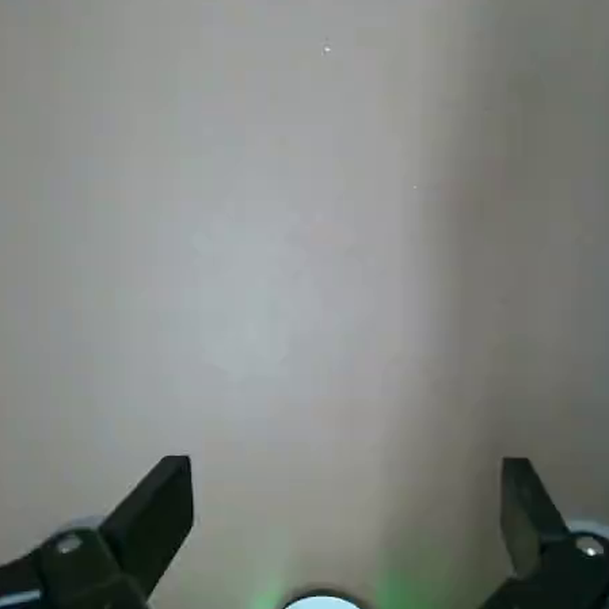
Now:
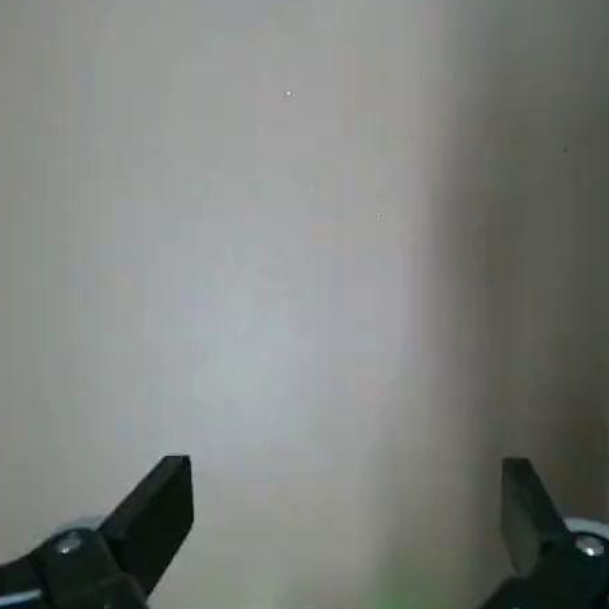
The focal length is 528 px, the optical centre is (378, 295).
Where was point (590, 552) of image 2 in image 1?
on the gripper
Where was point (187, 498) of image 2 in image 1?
on the gripper
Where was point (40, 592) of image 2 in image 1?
on the gripper
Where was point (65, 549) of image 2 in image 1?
on the gripper
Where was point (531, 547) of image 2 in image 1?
on the gripper
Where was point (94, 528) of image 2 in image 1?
on the gripper
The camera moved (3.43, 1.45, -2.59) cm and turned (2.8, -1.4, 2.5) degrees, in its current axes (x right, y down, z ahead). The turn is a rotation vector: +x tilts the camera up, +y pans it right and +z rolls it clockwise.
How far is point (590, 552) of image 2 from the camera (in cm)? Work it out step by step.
Same point in image 1: it moves with the camera, so can't triangulate
Estimated depth ≈ 9.3 cm
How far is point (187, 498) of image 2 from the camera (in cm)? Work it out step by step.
Same point in image 1: it moves with the camera, so can't triangulate
Estimated depth ≈ 14.0 cm
